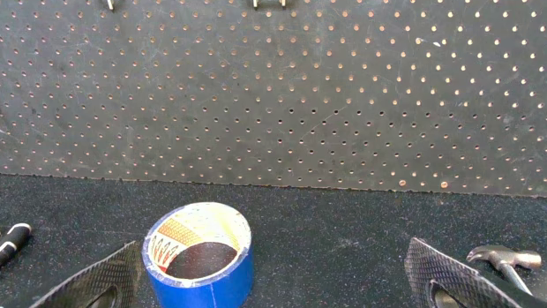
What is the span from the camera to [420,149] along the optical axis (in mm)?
338

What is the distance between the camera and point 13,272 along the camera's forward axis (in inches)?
10.72

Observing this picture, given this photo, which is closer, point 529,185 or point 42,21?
point 42,21

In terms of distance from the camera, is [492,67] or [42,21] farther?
[42,21]

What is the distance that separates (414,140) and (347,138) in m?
0.077

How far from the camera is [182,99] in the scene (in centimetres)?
33.9

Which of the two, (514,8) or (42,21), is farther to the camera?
(42,21)

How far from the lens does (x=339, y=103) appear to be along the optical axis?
32.3 cm

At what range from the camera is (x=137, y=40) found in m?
0.313

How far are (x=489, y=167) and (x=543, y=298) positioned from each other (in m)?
0.147

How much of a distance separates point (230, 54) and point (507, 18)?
26.9 centimetres

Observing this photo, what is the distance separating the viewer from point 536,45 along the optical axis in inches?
10.93

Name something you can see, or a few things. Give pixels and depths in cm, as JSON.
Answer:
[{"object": "pegboard", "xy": [301, 91], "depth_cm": 32.0}, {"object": "hammer", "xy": [504, 260], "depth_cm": 26.1}, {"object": "blue tape roll", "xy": [198, 257], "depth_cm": 28.5}]

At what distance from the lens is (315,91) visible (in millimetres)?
319

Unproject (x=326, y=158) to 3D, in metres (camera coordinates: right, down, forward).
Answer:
(0.066, 0.005, 0.355)

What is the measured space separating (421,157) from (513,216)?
4.70 inches

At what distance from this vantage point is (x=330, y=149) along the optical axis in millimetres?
350

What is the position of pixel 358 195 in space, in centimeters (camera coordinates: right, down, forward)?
(10.7, 5.2, 36.2)
